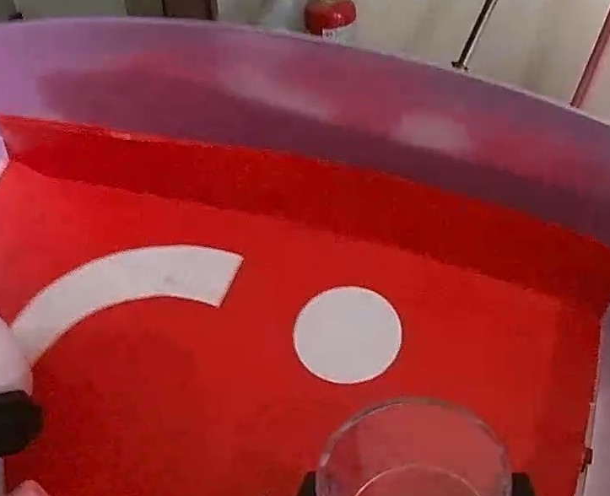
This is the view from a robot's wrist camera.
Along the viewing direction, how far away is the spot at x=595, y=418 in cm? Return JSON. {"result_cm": 12.7}
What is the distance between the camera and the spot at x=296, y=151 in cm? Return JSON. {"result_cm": 16.4}
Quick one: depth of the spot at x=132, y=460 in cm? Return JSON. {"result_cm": 13.5}
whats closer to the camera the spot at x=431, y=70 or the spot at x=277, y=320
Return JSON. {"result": "spot at x=431, y=70"}
